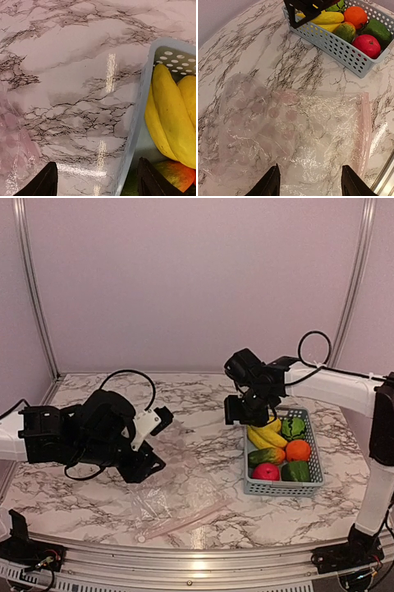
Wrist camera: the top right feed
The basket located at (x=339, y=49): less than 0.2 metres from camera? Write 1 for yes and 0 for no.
0
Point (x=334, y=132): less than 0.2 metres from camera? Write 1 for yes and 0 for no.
0
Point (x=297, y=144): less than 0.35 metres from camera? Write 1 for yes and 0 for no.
1
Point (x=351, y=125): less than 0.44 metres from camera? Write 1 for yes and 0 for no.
1
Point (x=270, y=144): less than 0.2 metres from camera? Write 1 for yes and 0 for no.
0
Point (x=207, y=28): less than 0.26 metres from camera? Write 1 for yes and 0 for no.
0
